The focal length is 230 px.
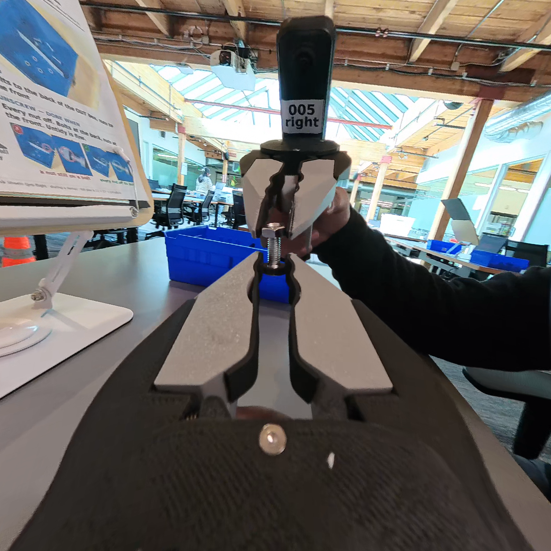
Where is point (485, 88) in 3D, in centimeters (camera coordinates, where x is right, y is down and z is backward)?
(300.9, -267.5, -338.2)

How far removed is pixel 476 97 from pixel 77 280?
511.8 centimetres

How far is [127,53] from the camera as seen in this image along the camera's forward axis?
3.831 meters

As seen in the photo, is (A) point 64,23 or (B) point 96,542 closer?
(B) point 96,542

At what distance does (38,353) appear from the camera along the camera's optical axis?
0.791ft

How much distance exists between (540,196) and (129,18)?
22.473ft

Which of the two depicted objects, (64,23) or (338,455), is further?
(64,23)

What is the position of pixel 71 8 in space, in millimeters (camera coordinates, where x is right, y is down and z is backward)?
(-240, -315, -277)

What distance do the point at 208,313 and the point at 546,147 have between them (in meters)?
5.661

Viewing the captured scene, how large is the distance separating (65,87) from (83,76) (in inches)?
1.50

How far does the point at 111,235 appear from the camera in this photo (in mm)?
3325

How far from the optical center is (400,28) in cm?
317.8

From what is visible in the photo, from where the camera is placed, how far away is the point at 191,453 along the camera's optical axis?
1.86 inches

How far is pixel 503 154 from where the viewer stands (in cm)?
414.5

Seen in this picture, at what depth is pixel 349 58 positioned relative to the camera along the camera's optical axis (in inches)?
137.07

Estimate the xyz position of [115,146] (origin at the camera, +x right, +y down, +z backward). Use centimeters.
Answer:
(-20.6, -16.5, -30.1)

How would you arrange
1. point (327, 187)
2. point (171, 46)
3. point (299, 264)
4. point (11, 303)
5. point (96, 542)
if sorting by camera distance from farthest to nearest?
1. point (171, 46)
2. point (11, 303)
3. point (327, 187)
4. point (299, 264)
5. point (96, 542)

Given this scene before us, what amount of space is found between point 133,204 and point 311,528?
0.361 metres

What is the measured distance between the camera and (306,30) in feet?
0.559

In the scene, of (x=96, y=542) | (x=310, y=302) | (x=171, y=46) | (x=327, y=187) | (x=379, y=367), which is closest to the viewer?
(x=96, y=542)

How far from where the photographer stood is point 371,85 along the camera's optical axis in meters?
3.612

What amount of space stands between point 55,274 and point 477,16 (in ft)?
15.631

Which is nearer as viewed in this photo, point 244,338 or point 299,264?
point 244,338
